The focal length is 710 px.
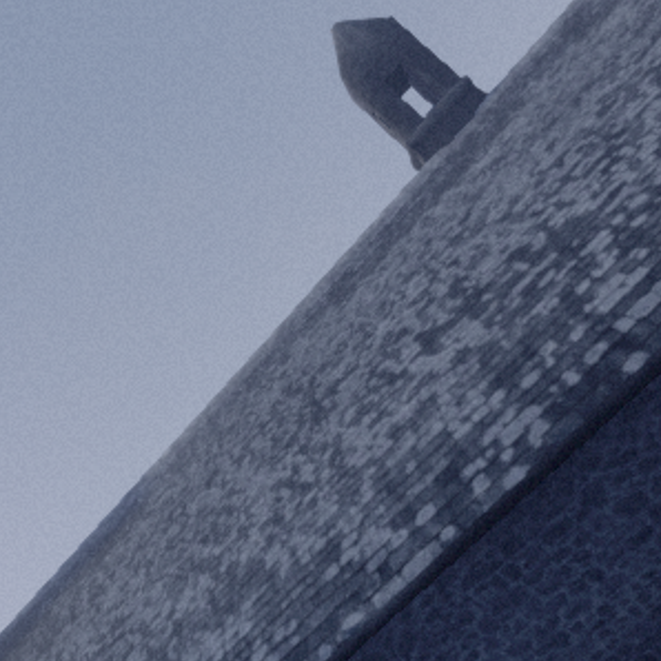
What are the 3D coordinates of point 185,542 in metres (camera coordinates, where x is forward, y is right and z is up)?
(14.14, -3.03, -4.41)

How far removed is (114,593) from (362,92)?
12698mm

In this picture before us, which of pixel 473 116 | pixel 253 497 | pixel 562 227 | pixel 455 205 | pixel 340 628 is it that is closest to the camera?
pixel 340 628

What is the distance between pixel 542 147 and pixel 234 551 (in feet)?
31.0

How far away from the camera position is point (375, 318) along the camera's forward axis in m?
14.5

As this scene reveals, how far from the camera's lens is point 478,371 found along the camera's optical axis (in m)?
11.0

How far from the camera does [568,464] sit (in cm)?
908

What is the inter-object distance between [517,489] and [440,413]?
2269 millimetres

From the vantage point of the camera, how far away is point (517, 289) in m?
11.7

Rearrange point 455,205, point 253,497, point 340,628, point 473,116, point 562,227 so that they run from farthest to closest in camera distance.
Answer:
point 473,116 > point 455,205 > point 253,497 > point 562,227 > point 340,628

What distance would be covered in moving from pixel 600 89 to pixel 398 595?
1000 cm

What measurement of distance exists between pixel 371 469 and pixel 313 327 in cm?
563

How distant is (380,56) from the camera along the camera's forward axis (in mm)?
17616

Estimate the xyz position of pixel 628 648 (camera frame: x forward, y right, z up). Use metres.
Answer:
(8.52, 3.81, -4.05)

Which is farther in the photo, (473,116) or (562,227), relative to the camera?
(473,116)

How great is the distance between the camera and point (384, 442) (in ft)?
37.8

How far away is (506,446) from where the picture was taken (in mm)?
9612

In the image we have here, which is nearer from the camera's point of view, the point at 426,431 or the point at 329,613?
the point at 329,613

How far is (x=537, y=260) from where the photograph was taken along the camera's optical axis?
11859 millimetres

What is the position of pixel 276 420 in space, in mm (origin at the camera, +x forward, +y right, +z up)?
(14764, -1144, -1934)

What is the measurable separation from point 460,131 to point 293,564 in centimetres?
1035

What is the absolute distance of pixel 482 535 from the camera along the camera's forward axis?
918cm

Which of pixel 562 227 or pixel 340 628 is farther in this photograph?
pixel 562 227
